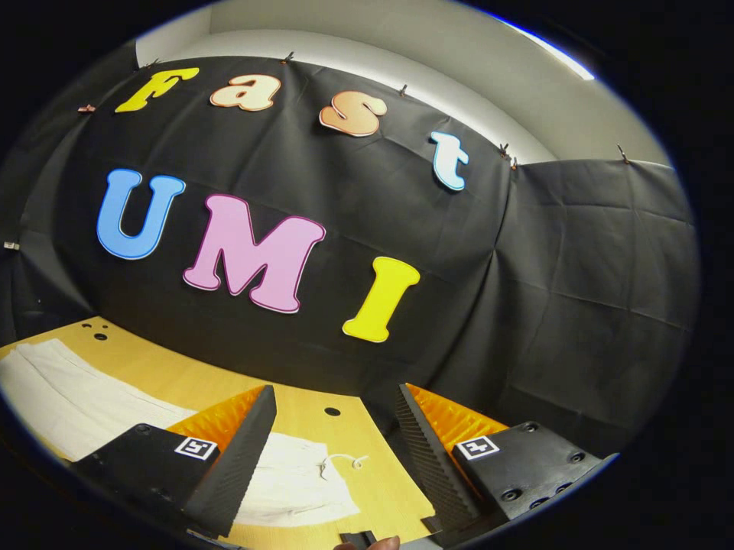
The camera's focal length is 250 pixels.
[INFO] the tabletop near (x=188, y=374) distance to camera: 55.0 cm
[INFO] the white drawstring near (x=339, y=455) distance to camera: 45.6 cm
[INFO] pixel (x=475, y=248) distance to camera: 92.0 cm
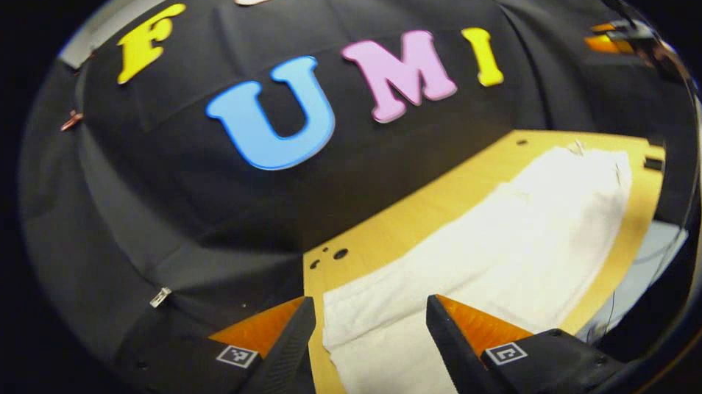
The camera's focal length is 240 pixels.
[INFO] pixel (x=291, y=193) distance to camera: 70.4 cm
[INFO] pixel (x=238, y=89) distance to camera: 52.5 cm
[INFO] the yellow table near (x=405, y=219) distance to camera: 74.9 cm
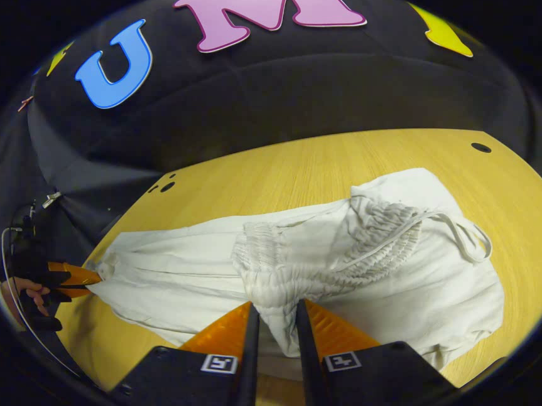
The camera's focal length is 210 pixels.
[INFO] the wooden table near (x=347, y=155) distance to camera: 34.3 cm
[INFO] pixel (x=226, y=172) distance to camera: 43.9 cm
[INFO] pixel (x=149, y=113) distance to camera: 42.3 cm
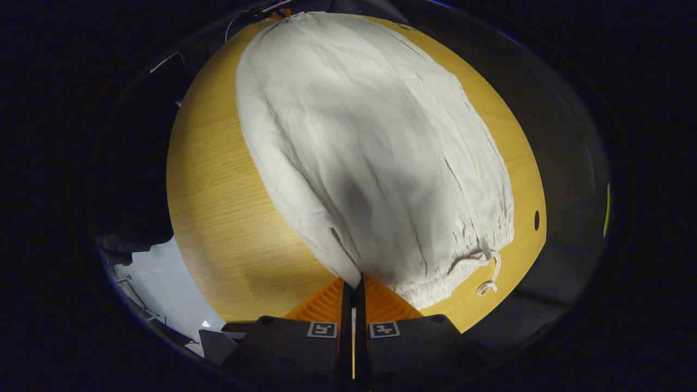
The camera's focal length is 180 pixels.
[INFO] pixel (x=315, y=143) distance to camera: 13.5 cm
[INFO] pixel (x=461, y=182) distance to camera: 17.2 cm
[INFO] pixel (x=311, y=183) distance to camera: 13.1 cm
